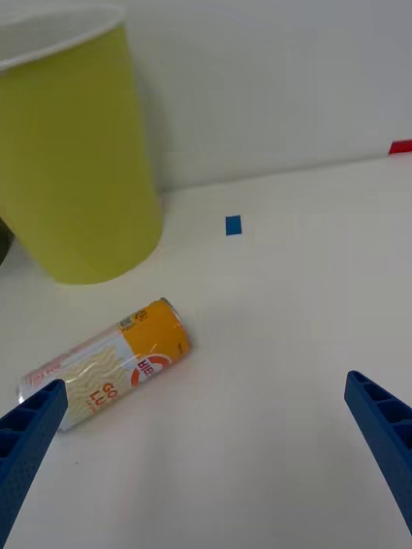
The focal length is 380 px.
farther from camera: the point at x=411, y=51 or the point at x=72, y=475? Tell me briefly. Answer: The point at x=411, y=51, it's more distant.
Determine whether the point at x=83, y=313 is positioned at a distance of less than 30 inches from the camera. Answer: Yes.
If I'm looking through this camera, how far away is the point at x=239, y=150? Tell me briefly. Answer: The depth is 20.3 inches.
Depth to the point at x=128, y=364, please. Tell me briefly. Answer: Roughly 11.5 inches.
Give me the depth of the point at x=228, y=210. Tell me briefly. Answer: It's about 19.3 inches away.
Find the depth of the point at x=376, y=253. Tell me briefly. Answer: Maybe 15.5 inches.
For the log: distance between the point at x=228, y=210 and the point at x=239, y=150? Tell me briefly. Answer: It comes to 3.6 inches.
Can you measure the point at x=83, y=313 to the point at x=411, y=51? Tell me briefly. Answer: They're about 18.7 inches apart.
